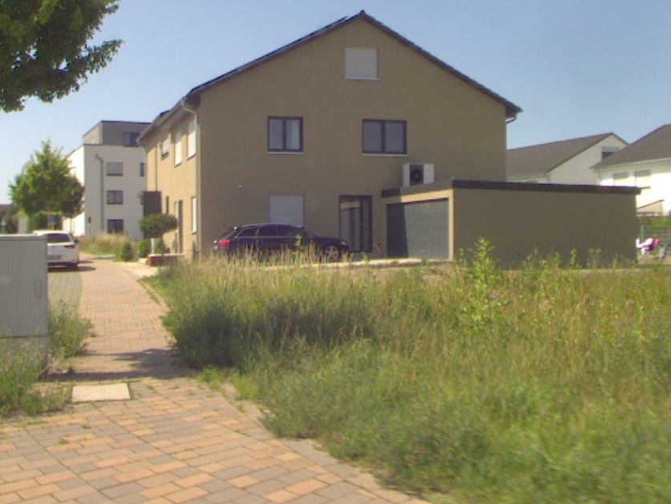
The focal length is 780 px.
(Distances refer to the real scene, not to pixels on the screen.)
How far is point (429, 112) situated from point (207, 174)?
30.8ft

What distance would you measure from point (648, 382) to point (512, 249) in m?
21.1

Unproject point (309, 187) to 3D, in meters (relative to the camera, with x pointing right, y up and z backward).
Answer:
(-1.01, 2.40, -30.09)

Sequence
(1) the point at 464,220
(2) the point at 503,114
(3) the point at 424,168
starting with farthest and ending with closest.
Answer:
(2) the point at 503,114 > (3) the point at 424,168 > (1) the point at 464,220

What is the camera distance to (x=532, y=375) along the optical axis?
6634 millimetres

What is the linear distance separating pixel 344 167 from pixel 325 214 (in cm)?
196

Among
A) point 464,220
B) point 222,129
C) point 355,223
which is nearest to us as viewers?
point 464,220

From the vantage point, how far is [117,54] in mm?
9420

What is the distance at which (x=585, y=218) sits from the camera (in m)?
27.5

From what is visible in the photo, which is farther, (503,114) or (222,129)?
(503,114)

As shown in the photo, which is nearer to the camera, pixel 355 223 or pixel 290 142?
pixel 290 142

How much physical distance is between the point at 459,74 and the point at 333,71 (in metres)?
5.32

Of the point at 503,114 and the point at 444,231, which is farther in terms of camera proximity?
the point at 503,114

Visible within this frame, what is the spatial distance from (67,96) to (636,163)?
55.2 metres

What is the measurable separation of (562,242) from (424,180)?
5915 millimetres

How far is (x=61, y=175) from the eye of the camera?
38.2 metres

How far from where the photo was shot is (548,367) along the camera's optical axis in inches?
257

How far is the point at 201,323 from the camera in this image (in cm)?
955

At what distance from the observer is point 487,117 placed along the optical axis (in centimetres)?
3280

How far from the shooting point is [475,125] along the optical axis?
3263 centimetres

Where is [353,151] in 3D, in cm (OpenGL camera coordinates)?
(67, 376, -3075)

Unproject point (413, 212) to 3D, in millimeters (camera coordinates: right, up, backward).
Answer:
(2764, 1410, -28835)

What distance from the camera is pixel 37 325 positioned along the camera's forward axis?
7633 mm
